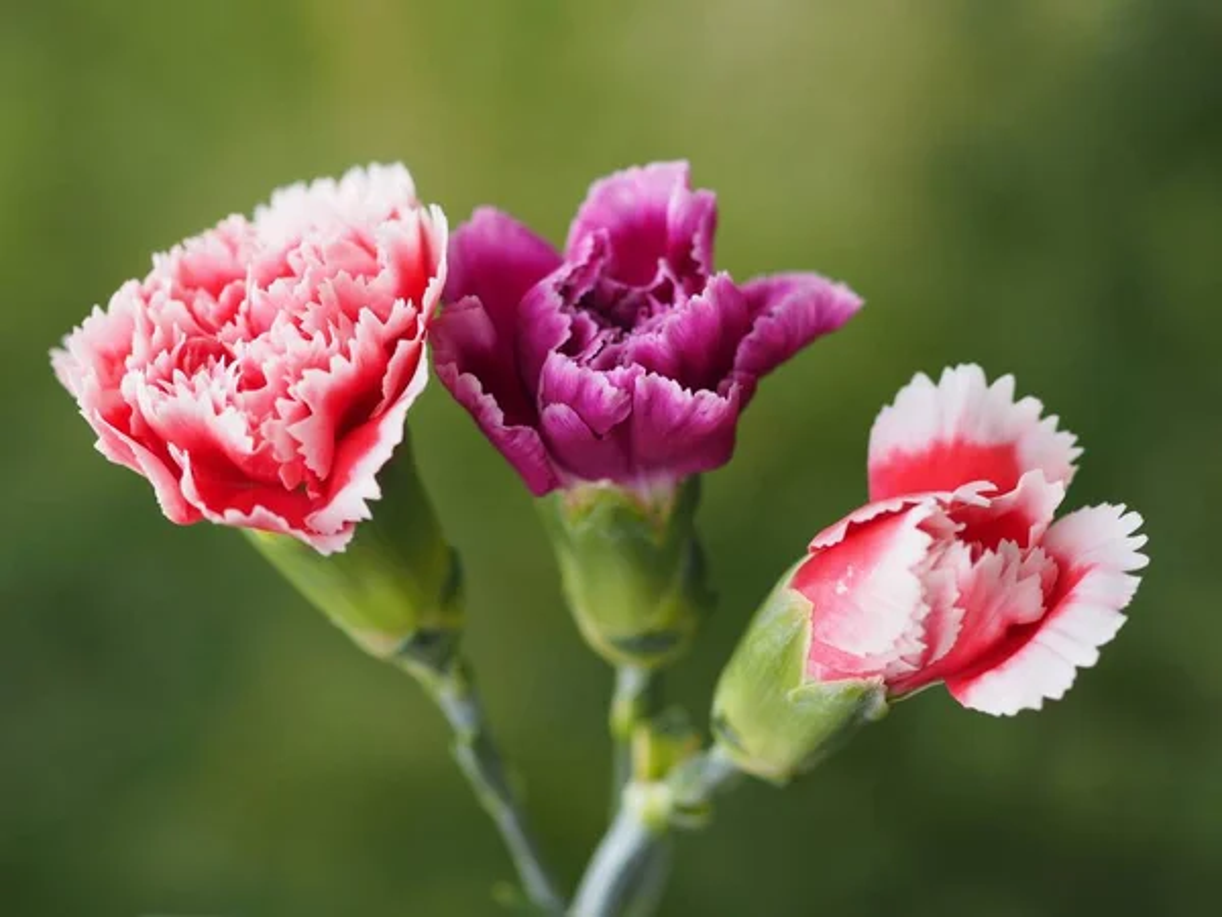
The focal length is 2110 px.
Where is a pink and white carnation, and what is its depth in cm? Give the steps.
Position in the image: (269, 357)
Endpoints: (139, 471), (436, 210)
Span in pixels = √((436 − 139)² + (471 − 210)²) = 395 px
Physical span ≈ 3.7 cm
Depth = focal length × physical span / span in pixels = 2110 × 3.7 / 395 = 19.8 cm
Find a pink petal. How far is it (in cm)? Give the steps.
Position in the image: (964, 437)
Endpoints: (870, 441), (1070, 435)
Span in pixels = √((1070 − 870)² + (441 − 435)²) = 200 px
Physical span ≈ 2.0 cm
Depth = focal length × physical span / span in pixels = 2110 × 2.0 / 200 = 21.1 cm
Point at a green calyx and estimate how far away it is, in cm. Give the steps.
Position in the image: (383, 573)
Endpoints: (247, 530), (459, 636)
Span in pixels = √((459 − 247)² + (636 − 530)²) = 237 px
Physical span ≈ 2.5 cm
Depth = focal length × physical span / span in pixels = 2110 × 2.5 / 237 = 22.3 cm
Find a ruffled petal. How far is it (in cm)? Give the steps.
Position in the image: (1068, 616)
Endpoints: (994, 714), (1135, 514)
Span in pixels = √((1135 − 994)² + (714 − 514)²) = 245 px
Physical span ≈ 2.3 cm
Depth = focal length × physical span / span in pixels = 2110 × 2.3 / 245 = 19.8 cm
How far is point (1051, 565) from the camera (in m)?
0.202
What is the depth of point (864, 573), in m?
0.202
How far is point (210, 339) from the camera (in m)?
0.202
